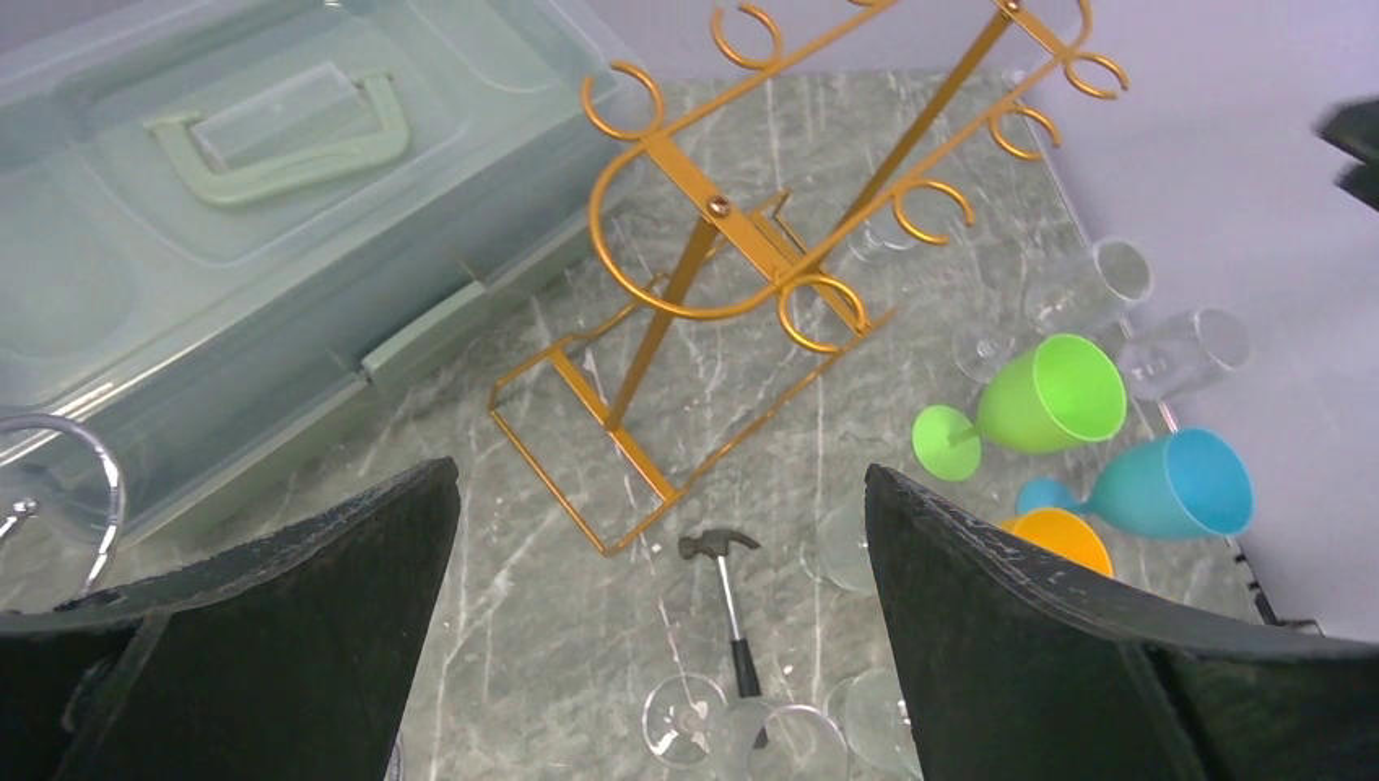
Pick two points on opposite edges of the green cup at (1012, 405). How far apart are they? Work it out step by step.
Real span: about 18.2 cm
Edge pixels: (912, 433), (1119, 376)
Span in the image = sqrt((1119 - 912)^2 + (433 - 376)^2) = 215 px
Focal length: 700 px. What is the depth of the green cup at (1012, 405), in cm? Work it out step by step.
Depth = focal length * real span / span in the image = 700 * 18.2 / 215 = 59.3 cm
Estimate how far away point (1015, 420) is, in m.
0.538
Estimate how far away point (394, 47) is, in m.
0.399
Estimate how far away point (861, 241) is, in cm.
72.0
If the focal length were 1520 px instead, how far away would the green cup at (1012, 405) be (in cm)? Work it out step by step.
Depth = focal length * real span / span in the image = 1520 * 18.2 / 215 = 128.7 cm
